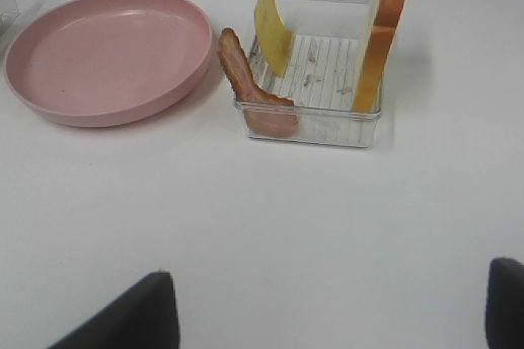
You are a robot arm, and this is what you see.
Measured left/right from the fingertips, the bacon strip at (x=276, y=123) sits 4cm left.
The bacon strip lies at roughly 46cm from the camera.
